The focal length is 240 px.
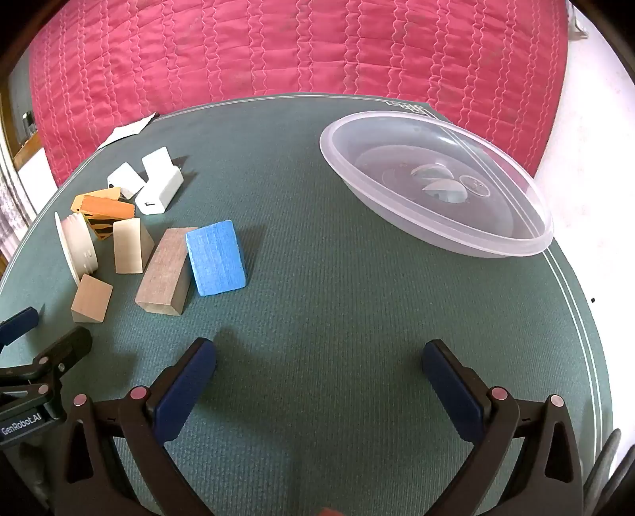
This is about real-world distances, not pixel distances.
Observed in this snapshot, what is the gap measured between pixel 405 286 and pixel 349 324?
4.2cm

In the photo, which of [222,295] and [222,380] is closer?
[222,380]

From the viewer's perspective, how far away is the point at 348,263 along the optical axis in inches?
5.67

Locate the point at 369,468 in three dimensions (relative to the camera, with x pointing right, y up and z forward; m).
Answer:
(0.022, -0.086, 0.077)

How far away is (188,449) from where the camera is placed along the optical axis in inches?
3.03

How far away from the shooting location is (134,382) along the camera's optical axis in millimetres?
93

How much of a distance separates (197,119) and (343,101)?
0.269 meters

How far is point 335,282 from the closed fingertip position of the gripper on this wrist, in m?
0.031

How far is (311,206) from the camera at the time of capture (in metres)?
0.176

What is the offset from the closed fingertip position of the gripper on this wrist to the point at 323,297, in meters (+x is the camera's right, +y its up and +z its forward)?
(0.002, 0.021, 0.001)

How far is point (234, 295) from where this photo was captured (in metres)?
0.129

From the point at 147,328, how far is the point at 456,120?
0.691 m

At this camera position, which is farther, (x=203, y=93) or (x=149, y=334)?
(x=203, y=93)

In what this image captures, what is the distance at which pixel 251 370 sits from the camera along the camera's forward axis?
10.5 cm

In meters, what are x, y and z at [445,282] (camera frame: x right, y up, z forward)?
(0.079, -0.008, 0.137)

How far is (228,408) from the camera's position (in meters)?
0.092

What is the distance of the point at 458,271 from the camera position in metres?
0.143

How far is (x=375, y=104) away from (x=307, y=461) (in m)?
0.503

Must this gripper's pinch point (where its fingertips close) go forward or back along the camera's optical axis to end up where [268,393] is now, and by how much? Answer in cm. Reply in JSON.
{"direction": "back", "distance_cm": 3.1}

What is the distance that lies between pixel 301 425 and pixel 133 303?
0.410 ft

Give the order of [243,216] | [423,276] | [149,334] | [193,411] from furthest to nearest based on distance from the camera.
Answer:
[243,216] → [423,276] → [149,334] → [193,411]

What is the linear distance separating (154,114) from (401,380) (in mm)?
660

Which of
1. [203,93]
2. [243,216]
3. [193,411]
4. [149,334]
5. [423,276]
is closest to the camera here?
[193,411]

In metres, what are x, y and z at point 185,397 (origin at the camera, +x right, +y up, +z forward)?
(-0.050, -0.048, 0.072)

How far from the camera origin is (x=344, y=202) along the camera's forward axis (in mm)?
180

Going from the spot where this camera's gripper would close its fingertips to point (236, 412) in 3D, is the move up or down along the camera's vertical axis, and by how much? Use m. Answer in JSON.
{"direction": "down", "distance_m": 0.028}

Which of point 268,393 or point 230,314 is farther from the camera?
point 230,314
